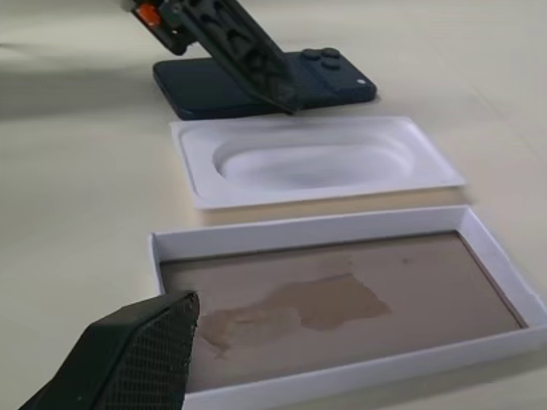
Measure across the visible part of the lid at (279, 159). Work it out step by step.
Real span ≈ 17.3 cm
Edge pixels: (185, 166), (435, 148)
Apparent span = sqrt((435 - 185)^2 + (166 - 148)^2) = 251 px
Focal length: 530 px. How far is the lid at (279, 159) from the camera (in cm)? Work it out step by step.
Distance from the camera = focal length * real span / apparent span = 530 * 17.3 / 251 = 36.5 cm
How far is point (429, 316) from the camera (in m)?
0.263
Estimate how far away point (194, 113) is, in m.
0.356
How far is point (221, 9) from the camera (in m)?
0.312
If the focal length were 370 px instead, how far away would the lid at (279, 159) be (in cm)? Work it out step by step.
Distance from the camera = focal length * real span / apparent span = 370 * 17.3 / 251 = 25.5 cm
